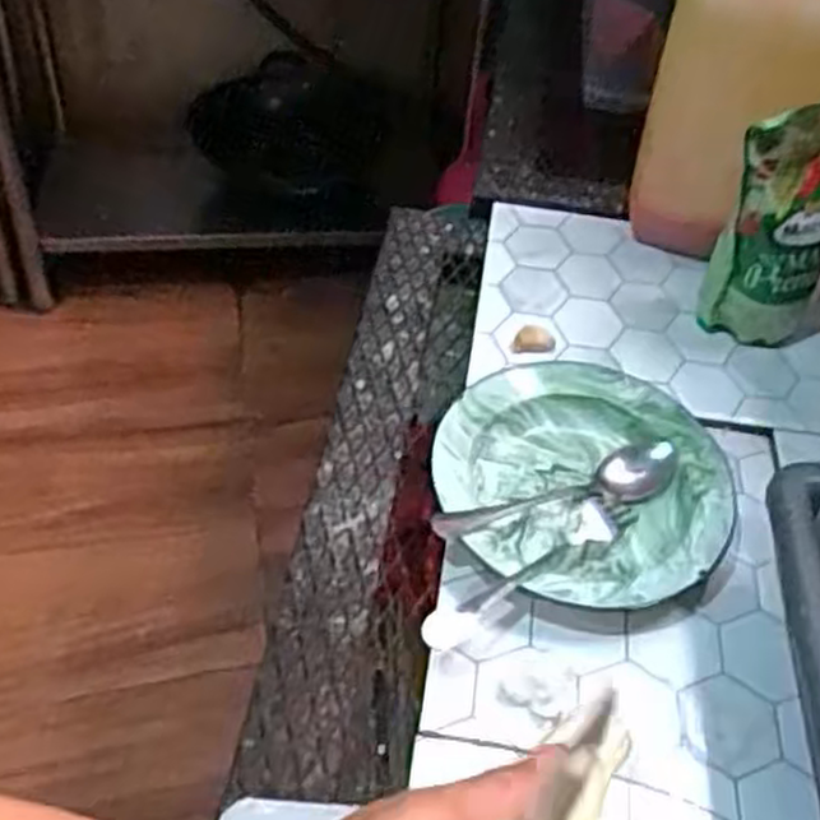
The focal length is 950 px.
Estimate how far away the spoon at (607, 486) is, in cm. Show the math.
Edges: (439, 537), (676, 453)
Actual size across the line of sight ~ 17.8 cm
Size in pixels = sqrt((676 - 439)**2 + (537 - 453)**2) = 251 px
Depth = focal length * actual size / size in pixels = 950 * 17.8 / 251 = 67.4 cm
